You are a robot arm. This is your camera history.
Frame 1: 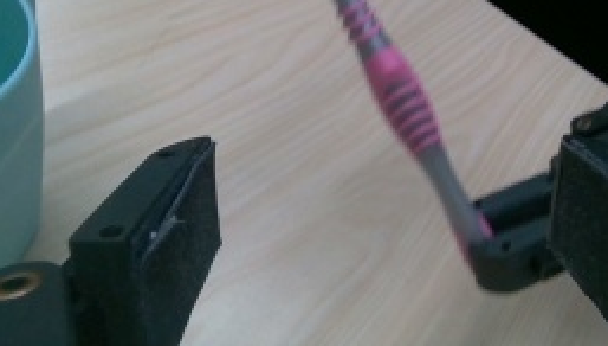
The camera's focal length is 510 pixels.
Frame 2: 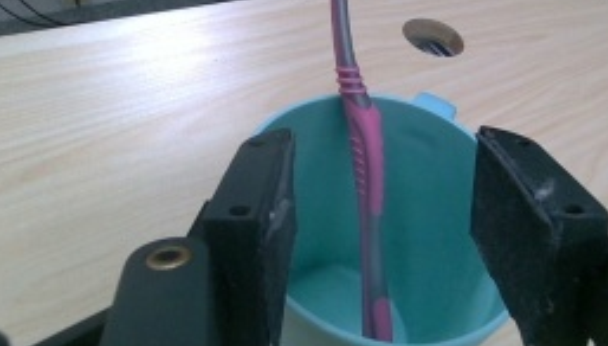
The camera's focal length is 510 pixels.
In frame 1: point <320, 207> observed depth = 27 cm
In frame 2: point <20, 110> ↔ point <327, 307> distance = 19 cm
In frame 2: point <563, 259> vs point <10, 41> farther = point <10, 41>
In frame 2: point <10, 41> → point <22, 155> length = 9 cm
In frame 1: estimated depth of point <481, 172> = 32 cm
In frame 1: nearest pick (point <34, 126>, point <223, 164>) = point <34, 126>
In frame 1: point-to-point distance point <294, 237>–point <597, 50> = 84 cm
